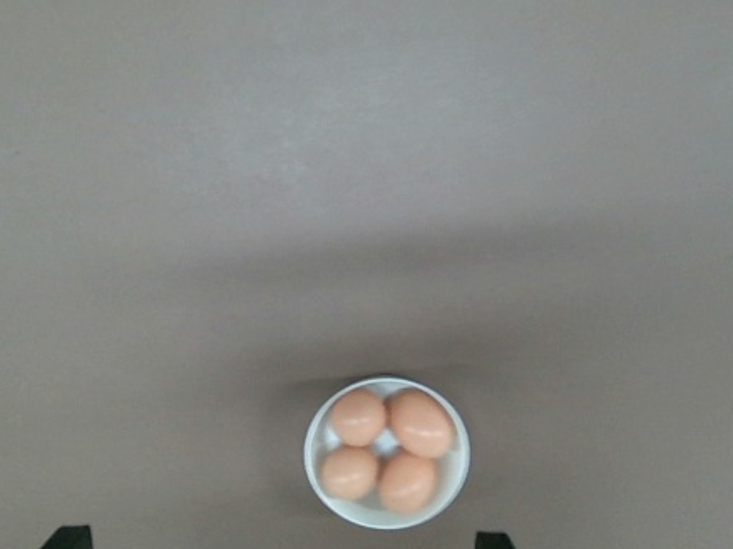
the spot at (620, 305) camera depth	50.8 centimetres
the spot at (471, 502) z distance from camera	52.7 centimetres
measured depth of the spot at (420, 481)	47.3 centimetres
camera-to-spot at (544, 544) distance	53.3 centimetres
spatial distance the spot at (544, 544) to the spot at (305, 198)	34.5 centimetres
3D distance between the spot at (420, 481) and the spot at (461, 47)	31.8 centimetres
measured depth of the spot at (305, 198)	49.4 centimetres
